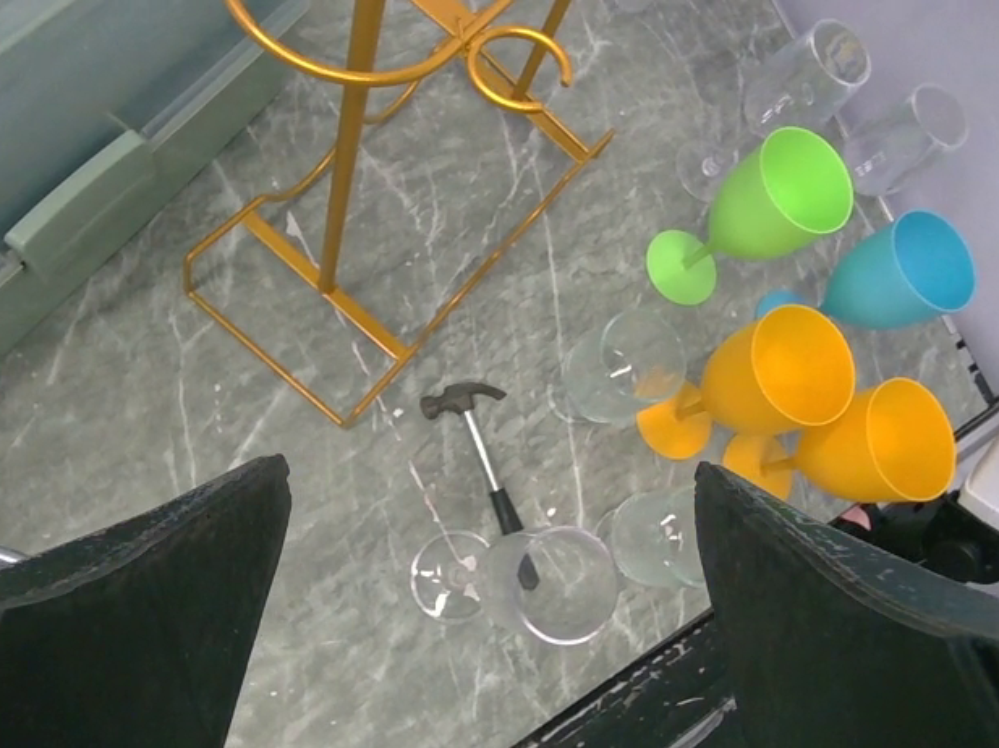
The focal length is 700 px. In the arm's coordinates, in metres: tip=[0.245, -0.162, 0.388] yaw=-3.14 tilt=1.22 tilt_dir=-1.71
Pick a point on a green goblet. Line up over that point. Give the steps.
Green goblet: pixel (769, 203)
Spot straight below the gripper: (319, 567)
Gap right in the picture: about 0.265 m
Gap up in the picture: about 0.246 m
Picture right, in the arm's axes = (cos(yaw), sin(yaw)) = (cos(-3.14), sin(-3.14)) = (-1.000, -0.002)
Picture up, in the arm's axes = (-sin(yaw), cos(yaw)) = (0.002, -1.000)
Move = gap right * picture right + gap up * picture up = 0.265 * (-1.000, -0.002) + 0.246 * (0.002, -1.000) = (-0.265, -0.247) m
Target = tip + move = (0.245, -0.162) + (-0.265, -0.247) = (-0.020, -0.409) m
Distance to move = sqrt((-0.265)^2 + (-0.247)^2) = 0.362 m
Lined up before moving (within 0.02 m)? 0.362 >= 0.02, so no
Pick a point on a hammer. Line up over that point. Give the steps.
Hammer: pixel (455, 400)
Spot straight below the gripper: (319, 567)
Gap right in the picture: about 0.087 m
Gap up in the picture: about 0.125 m
Picture right, in the arm's axes = (cos(yaw), sin(yaw)) = (cos(-3.14), sin(-3.14)) = (-1.000, -0.002)
Picture up, in the arm's axes = (-sin(yaw), cos(yaw)) = (0.002, -1.000)
Move = gap right * picture right + gap up * picture up = 0.087 * (-1.000, -0.002) + 0.125 * (0.002, -1.000) = (-0.087, -0.125) m
Target = tip + move = (0.245, -0.162) + (-0.087, -0.125) = (0.158, -0.287) m
Distance to move = sqrt((-0.087)^2 + (-0.125)^2) = 0.152 m
Lined up before moving (within 0.02 m)? 0.152 >= 0.02, so no
